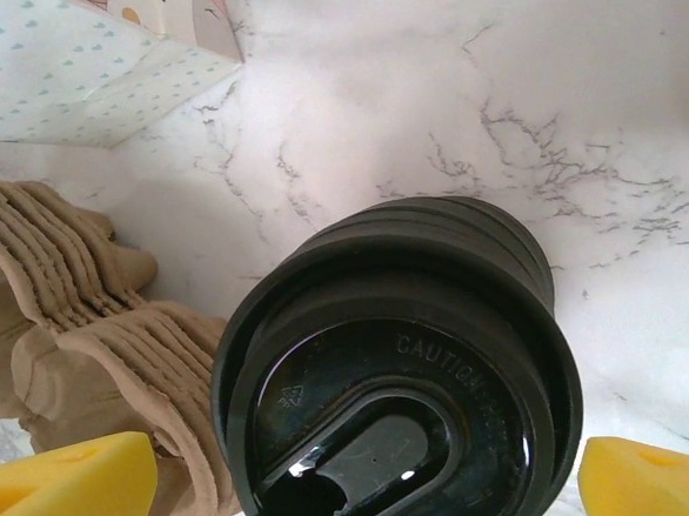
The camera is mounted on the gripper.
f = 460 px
**Question:** how far to the squat black cylinder seen at x=396, y=389 from gripper tips in each direction
**Answer:** Right: 6 millimetres, up: 12 millimetres, forward: 7 millimetres

